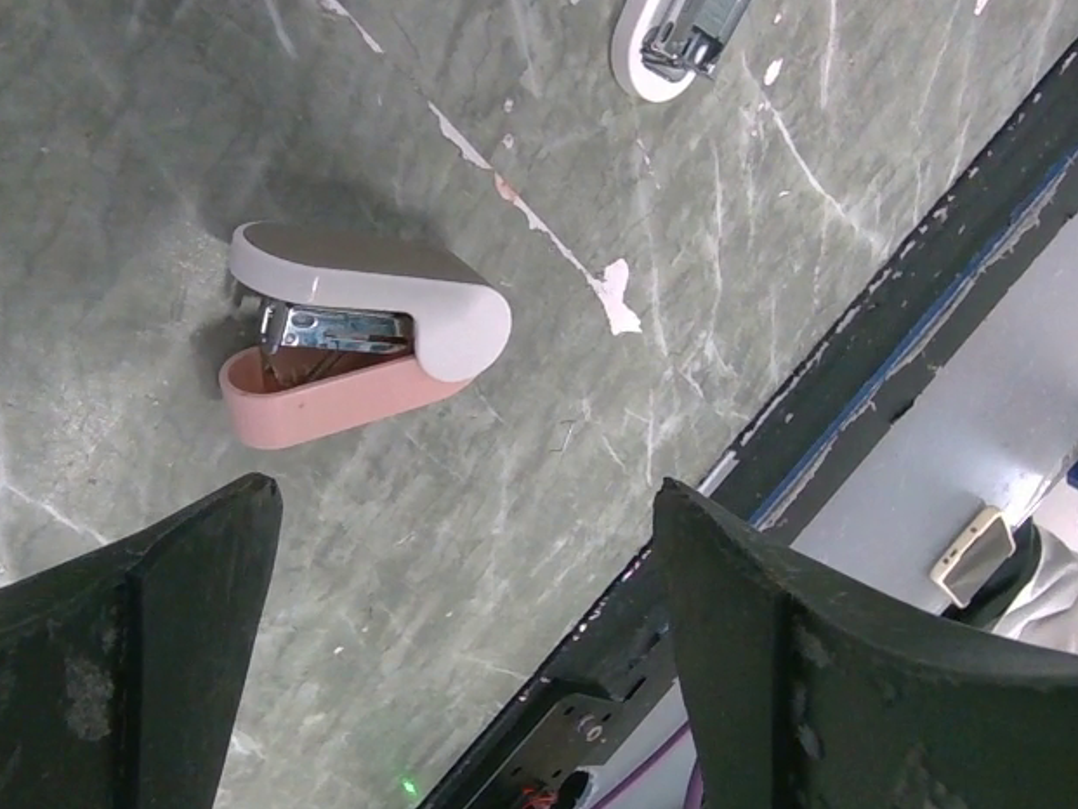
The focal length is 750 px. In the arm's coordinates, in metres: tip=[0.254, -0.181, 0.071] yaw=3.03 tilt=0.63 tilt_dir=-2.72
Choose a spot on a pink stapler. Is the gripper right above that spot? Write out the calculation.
Pink stapler: at (384, 320)
Where the gripper would land: (376, 396)
Gap right in the picture ≈ 0.005 m
Gap up in the picture ≈ 0.019 m
Picture right, in the arm's axes = (cos(yaw), sin(yaw)) = (cos(3.03), sin(3.03)) = (-0.994, 0.111)
Picture up, in the arm's axes = (-sin(yaw), cos(yaw)) = (-0.111, -0.994)
Move = gap right · picture right + gap up · picture up = 0.005 · (-0.994, 0.111) + 0.019 · (-0.111, -0.994) = (-0.007, -0.018) m
Goal = tip + move = (0.254, -0.181) + (-0.007, -0.018) = (0.247, -0.199) m
Length of the move = √((-0.007)² + (-0.018)²) = 0.019 m
Lined up (within 0.02 m)? 0.019 < 0.02, so yes
